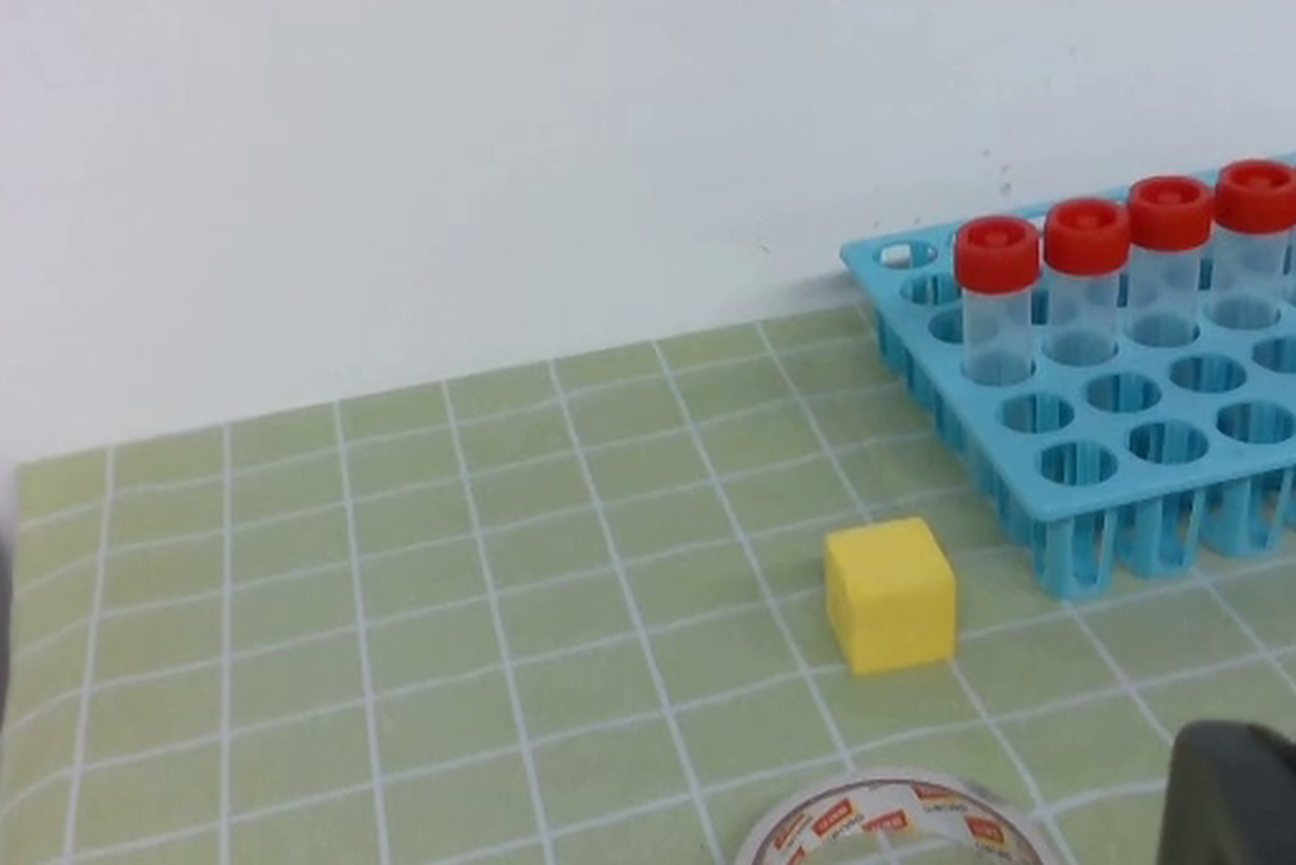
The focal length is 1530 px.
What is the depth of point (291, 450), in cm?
68.9
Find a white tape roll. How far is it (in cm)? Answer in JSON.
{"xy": [868, 803], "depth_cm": 46.9}
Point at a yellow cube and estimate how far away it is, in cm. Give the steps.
Location: (888, 576)
Edge pixels: (879, 526), (905, 665)
Apparent size = √((905 - 879)² + (665 - 526)²) = 141 px
Physical size ≈ 4.9 cm
Distance = focal length × physical size / apparent size = 1530 × 4.9 / 141 = 53.2 cm
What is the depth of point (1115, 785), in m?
0.48
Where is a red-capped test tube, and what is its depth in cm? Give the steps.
Location: (1085, 230)
Edge pixels: (1086, 200), (1086, 364)
Apparent size = 364 - 200 = 164 px
Physical size ≈ 6.3 cm
Distance = focal length × physical size / apparent size = 1530 × 6.3 / 164 = 58.8 cm
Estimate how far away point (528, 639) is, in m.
0.57
